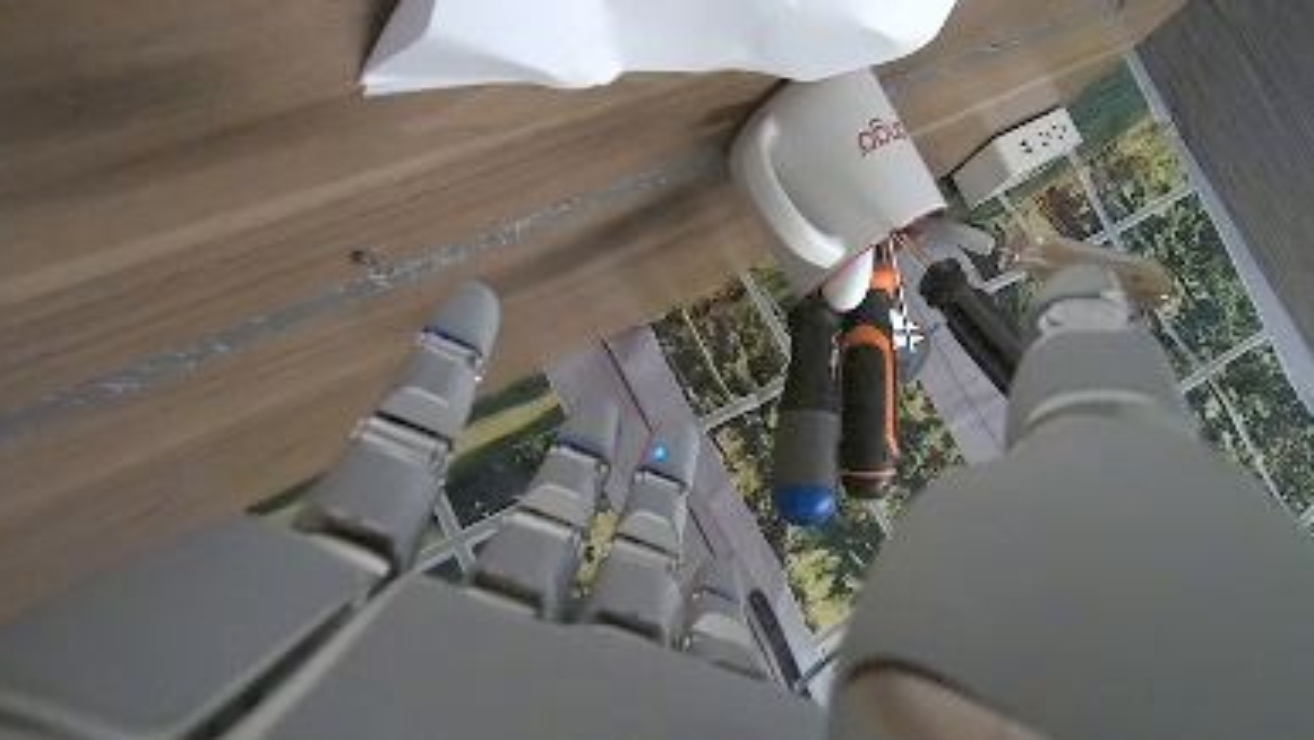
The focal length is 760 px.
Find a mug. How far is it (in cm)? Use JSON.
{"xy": [836, 181], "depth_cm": 37.3}
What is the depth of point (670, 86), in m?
0.32
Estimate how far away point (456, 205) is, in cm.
30.8
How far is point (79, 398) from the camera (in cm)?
28.1
